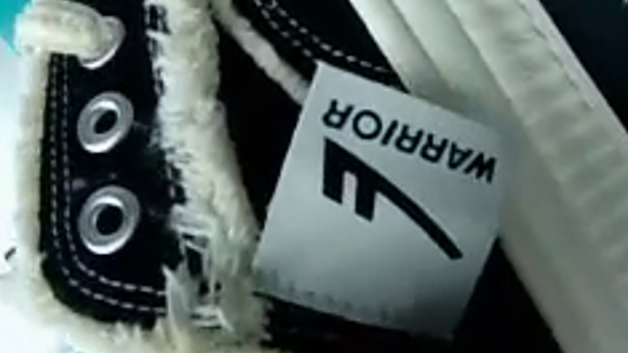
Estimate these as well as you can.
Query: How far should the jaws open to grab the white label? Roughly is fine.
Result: approximately 3 cm
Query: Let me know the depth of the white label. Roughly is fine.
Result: approximately 9 cm
